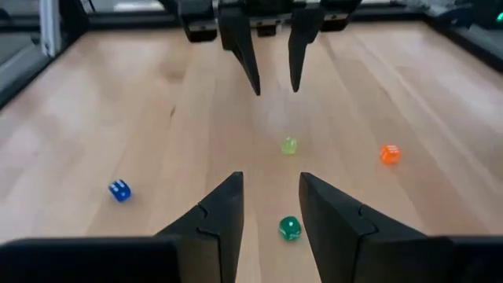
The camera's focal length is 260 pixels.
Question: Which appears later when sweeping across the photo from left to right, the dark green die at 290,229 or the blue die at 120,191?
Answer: The dark green die

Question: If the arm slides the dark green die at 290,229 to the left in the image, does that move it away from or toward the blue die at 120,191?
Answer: Toward

